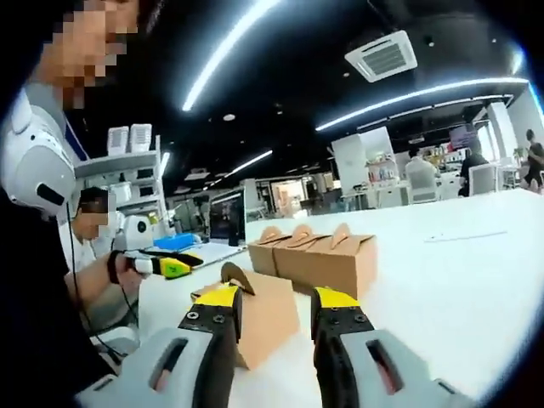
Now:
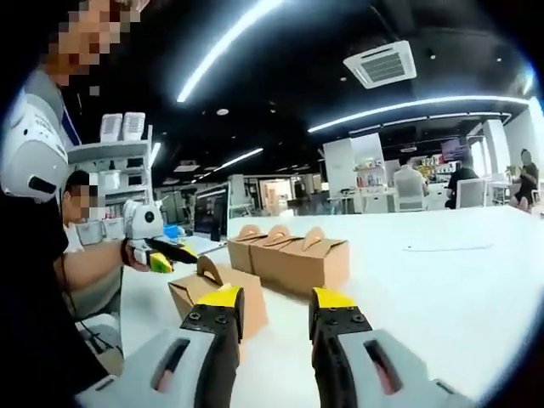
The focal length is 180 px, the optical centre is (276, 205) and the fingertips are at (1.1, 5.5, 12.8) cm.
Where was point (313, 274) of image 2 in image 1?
[344, 273]
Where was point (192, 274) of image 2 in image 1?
[215, 282]
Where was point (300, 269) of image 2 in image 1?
[329, 269]
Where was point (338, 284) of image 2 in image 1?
[369, 282]
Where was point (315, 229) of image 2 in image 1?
[342, 226]
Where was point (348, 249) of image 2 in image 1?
[376, 244]
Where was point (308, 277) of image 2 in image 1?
[338, 277]
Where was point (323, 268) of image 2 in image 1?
[355, 266]
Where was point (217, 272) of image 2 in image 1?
[245, 278]
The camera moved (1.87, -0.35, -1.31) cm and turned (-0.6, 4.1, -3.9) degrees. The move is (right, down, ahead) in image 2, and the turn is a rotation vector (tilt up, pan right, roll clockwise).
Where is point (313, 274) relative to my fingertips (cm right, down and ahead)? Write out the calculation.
Same point in image 1: (344, 273)
Lens distortion: too large to triangulate
Estimated depth ≈ 26.3 cm
Right of the camera ≈ 5.8 cm
Down from the camera ≈ 10.9 cm
From the fingertips = (right, down, depth) - fingertips = (5.8, 10.9, 26.3) - (1.1, 5.5, 12.8) = (4.7, 5.4, 13.5) cm
Would closing now pinch that exact spot? no
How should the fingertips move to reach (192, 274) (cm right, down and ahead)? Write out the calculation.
Same point in image 1: (215, 282)
Lens distortion: too large to triangulate
Estimated depth ≈ 22.4 cm
Right of the camera ≈ -12.1 cm
Down from the camera ≈ 10.0 cm
From the fingertips = (right, down, depth) - fingertips = (-12.1, 10.0, 22.4) - (1.1, 5.5, 12.8) = (-13.2, 4.5, 9.6) cm
Would closing now pinch that exact spot? no
